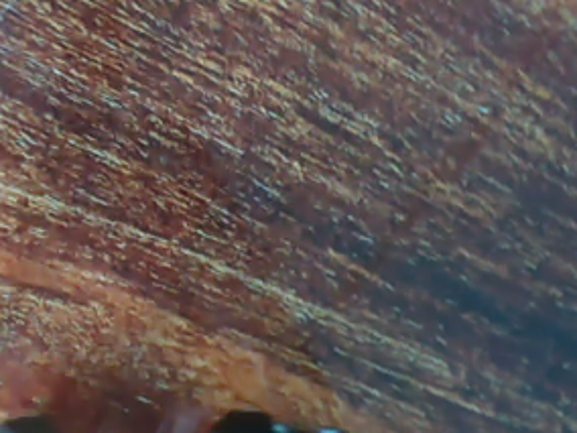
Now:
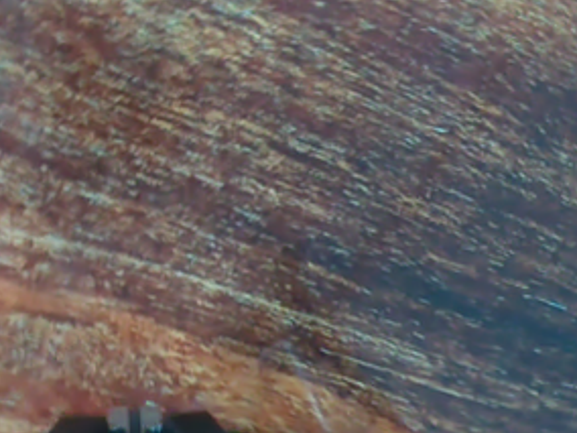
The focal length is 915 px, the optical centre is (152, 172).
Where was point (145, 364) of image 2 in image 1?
[140, 354]
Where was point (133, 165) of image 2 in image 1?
[147, 122]
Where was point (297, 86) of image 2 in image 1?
[335, 47]
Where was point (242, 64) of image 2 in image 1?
[278, 15]
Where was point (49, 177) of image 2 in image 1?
[53, 128]
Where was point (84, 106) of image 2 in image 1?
[100, 48]
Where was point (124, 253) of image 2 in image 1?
[129, 222]
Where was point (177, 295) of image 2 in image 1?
[183, 276]
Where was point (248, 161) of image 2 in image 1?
[273, 128]
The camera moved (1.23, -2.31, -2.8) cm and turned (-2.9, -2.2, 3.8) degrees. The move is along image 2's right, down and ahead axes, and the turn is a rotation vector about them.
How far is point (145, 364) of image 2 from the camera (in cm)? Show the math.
Same point in image 1: (140, 354)
Lens distortion: small
Corrected for the turn = (140, 354) rotated by (2.9, 2.2, -3.8) degrees = (186, 306)
Shift in y = 306 - 364 = -58 px
Pixels from centre = 306 - 172 = 134 px
Depth = (focal length × move down - pixels from centre × move ahead) / shift = (915 × (-2.31) - 134 × (-2.8)) / (-58) = (-2113.65 - (-375.2)) / (-58) = -1738.45 / (-58) = 30.0 cm
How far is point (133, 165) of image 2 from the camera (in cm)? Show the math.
Same point in image 1: (147, 122)
Lens distortion: small
Corrected for the turn = (147, 122) rotated by (2.9, 2.2, -3.8) degrees = (177, 75)
Shift in y = 75 - 165 = -90 px
Pixels from centre = 75 - 172 = -97 px
Depth = (focal length × move down - pixels from centre × move ahead) / shift = (915 × (-2.31) - (-97) × (-2.8)) / (-90) = (-2113.65 - 271.6) / (-90) = -2385.25 / (-90) = 26.5 cm
